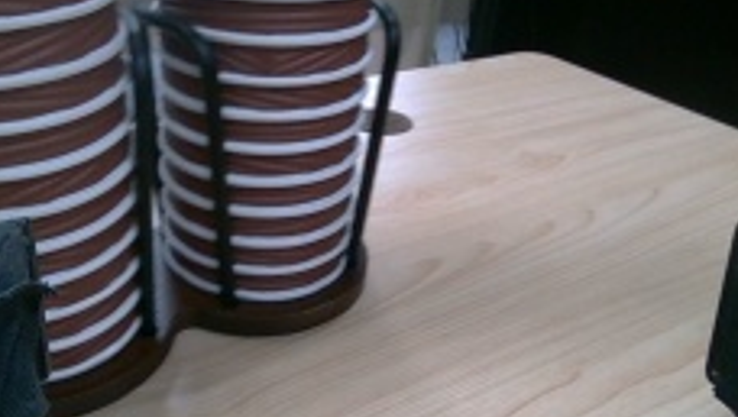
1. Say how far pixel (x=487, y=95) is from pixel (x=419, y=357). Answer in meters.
Roughly 0.342 m in a straight line.
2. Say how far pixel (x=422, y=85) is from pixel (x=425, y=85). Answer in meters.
Roughly 0.003 m in a straight line.
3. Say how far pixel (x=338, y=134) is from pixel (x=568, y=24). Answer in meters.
Roughly 1.449 m in a straight line.
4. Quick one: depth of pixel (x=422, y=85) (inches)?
23.7 in from the camera.
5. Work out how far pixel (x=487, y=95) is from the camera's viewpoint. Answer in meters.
Roughly 0.593 m from the viewpoint.
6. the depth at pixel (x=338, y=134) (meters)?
0.281 m from the camera.
